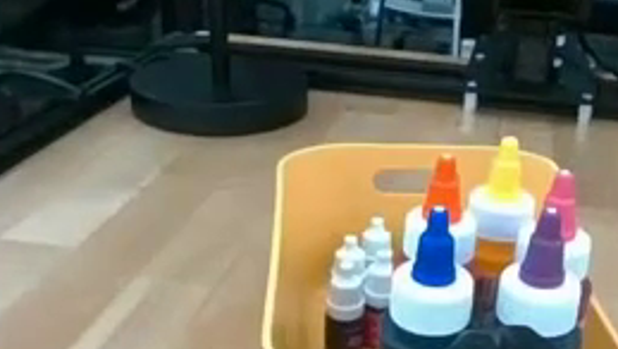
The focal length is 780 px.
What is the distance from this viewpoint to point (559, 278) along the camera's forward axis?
252 mm

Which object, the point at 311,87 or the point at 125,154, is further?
the point at 311,87

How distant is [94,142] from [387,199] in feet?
1.006

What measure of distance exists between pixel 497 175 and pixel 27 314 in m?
0.251

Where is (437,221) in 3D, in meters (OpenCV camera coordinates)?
(0.042, 0.015, 0.249)

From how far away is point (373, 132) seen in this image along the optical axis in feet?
2.176

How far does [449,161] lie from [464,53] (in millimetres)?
557

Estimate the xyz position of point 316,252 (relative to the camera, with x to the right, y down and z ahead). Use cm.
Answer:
(0.5, 4.0, 40.1)

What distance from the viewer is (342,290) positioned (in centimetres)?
35.6

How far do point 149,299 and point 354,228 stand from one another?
115mm

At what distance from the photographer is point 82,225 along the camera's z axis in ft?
1.645

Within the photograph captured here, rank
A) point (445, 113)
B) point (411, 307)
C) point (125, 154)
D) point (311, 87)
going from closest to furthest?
point (411, 307)
point (125, 154)
point (445, 113)
point (311, 87)

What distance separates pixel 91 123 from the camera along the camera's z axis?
672mm

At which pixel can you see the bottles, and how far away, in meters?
(433,302), 0.248 meters

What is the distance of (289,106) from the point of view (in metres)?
0.674

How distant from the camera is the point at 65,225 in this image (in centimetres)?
50.1

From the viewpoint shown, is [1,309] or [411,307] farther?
[1,309]

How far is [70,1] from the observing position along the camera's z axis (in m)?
2.599
